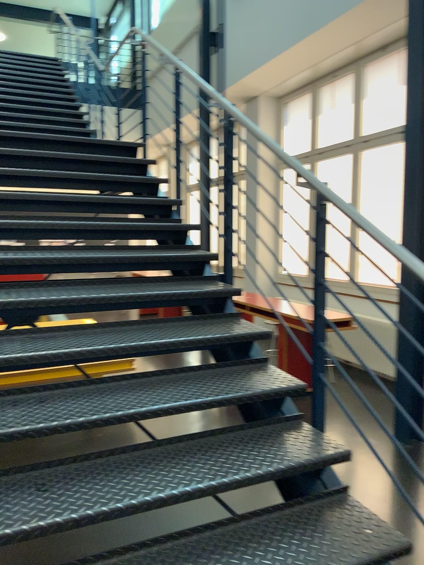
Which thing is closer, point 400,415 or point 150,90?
point 400,415

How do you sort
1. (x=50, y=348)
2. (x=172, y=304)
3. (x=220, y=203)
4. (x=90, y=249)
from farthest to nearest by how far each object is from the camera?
1. (x=220, y=203)
2. (x=90, y=249)
3. (x=172, y=304)
4. (x=50, y=348)

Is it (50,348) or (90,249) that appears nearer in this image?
(50,348)

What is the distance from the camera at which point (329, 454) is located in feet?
5.87

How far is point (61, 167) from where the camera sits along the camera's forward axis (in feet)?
11.7

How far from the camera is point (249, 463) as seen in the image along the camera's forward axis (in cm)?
165

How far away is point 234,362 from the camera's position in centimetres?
224

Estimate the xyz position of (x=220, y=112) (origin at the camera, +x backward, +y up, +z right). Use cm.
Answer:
(-296, 103, 6)

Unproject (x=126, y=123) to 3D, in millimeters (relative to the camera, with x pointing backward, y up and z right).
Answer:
(-4348, 1411, -787)

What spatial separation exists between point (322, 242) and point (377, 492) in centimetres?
187

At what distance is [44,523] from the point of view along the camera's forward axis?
4.29 ft

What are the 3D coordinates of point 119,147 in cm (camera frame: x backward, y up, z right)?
(-409, 112, -80)

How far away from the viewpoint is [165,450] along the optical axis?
1.76m

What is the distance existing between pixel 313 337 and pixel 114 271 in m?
1.08

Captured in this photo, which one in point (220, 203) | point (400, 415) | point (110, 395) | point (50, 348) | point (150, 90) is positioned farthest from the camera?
point (150, 90)

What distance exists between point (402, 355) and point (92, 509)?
323 centimetres

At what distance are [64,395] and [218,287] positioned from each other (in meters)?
1.01

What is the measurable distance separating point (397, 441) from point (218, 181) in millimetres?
2400

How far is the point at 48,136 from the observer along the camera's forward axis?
3984 millimetres

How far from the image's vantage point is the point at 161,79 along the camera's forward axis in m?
4.00

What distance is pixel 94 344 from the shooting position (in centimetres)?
202

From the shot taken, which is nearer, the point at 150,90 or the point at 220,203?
the point at 220,203

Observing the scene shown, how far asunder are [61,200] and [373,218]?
253cm
